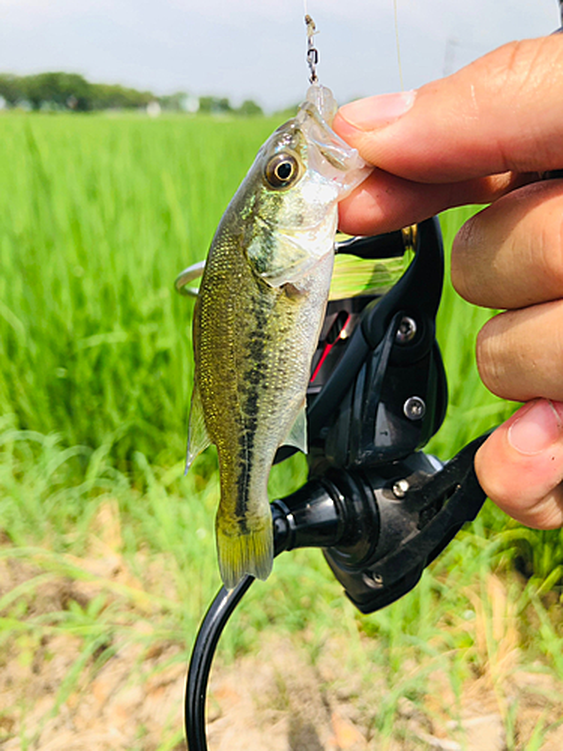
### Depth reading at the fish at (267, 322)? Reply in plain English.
From where the picture was taken, the fish at (267, 322) is about 167 millimetres away.

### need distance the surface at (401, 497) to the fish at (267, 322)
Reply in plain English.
Between the surface at (401, 497) and the fish at (267, 322), the distance is 67 millimetres.

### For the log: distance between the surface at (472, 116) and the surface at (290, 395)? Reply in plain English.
The distance from the surface at (472, 116) to the surface at (290, 395) is 64 millimetres.

